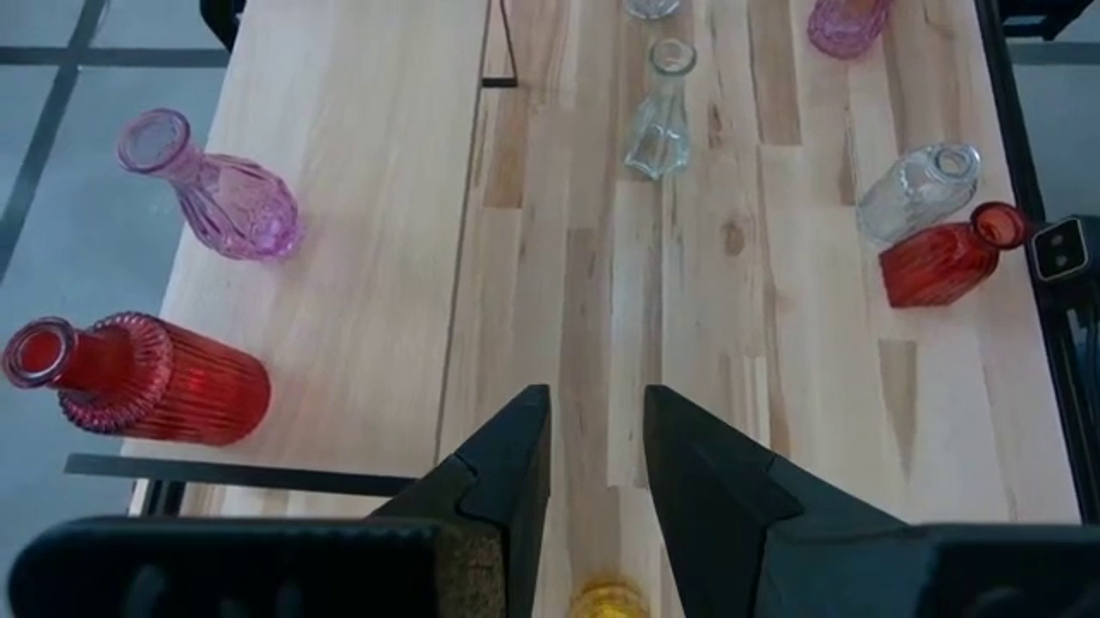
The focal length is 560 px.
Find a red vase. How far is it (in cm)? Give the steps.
Pixel: (937, 265)
Edge pixels: (888, 291), (1025, 223)
Size in pixels = √((1025 - 888)² + (291 - 223)²) = 153 px
Physical size ≈ 11.1 cm
Distance = focal length · physical size / size in pixels = 560 · 11.1 / 153 = 40.6 cm
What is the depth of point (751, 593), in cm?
6.3
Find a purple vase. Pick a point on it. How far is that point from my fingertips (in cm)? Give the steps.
Where the fingertips would meet: at (605, 411), depth ≈ 11.0 cm
Purple vase: at (238, 205), depth ≈ 31.7 cm
Ahead = object depth - fingertip depth = 31.7 - 11.0 = 20.7 cm
Right of the fingertips ≈ -19.1 cm
Down from the fingertips ≈ -8.2 cm
Distance = √(ahead² + right² + down²) = √(20.7² + (-19.1)² + (-8.2)²) = 29.3 cm
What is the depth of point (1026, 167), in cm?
50.9
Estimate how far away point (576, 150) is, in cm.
54.8
